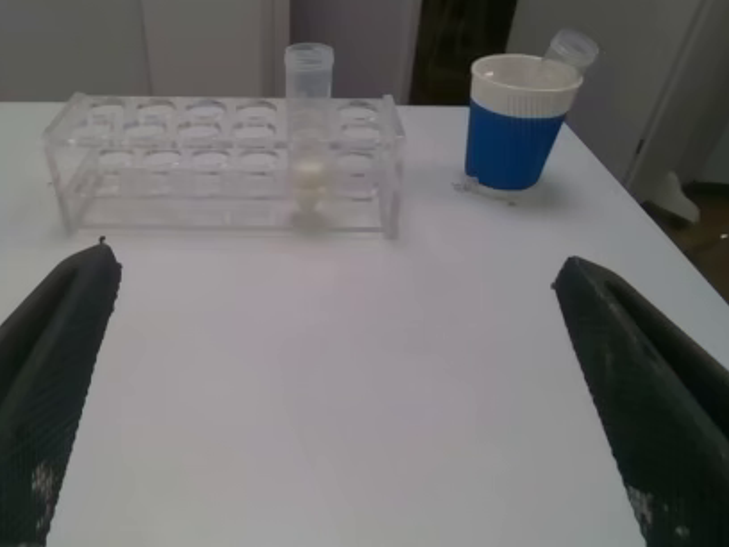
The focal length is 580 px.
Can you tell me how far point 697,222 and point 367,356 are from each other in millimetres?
1803

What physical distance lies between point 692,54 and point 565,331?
55.64 inches

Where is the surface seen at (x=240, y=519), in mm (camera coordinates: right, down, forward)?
(-53, 106, 241)

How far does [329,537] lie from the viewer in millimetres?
240

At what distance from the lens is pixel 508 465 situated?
0.914 feet

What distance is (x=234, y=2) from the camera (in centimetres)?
105.2

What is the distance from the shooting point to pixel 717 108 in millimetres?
1770

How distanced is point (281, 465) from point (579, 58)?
34.2 centimetres

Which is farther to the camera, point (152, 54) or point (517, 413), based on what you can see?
point (152, 54)

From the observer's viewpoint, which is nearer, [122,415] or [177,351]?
[122,415]

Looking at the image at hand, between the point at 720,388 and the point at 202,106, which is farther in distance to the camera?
the point at 202,106

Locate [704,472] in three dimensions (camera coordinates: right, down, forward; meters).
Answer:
(0.046, 0.027, 0.083)

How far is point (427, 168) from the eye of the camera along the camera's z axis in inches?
20.09

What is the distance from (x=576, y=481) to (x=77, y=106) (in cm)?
39.1

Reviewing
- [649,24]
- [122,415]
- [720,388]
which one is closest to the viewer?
[720,388]

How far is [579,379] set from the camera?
0.326 m

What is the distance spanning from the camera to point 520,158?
456 millimetres

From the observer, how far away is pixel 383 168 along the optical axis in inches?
15.77

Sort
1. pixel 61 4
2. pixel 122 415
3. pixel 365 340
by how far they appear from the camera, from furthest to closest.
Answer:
1. pixel 61 4
2. pixel 365 340
3. pixel 122 415

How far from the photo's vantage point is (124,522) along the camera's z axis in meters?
0.233

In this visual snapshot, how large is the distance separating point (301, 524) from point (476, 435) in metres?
0.098

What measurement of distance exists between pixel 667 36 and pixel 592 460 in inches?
58.27

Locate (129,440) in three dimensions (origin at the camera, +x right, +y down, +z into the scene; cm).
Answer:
(-11.3, 8.1, 26.5)
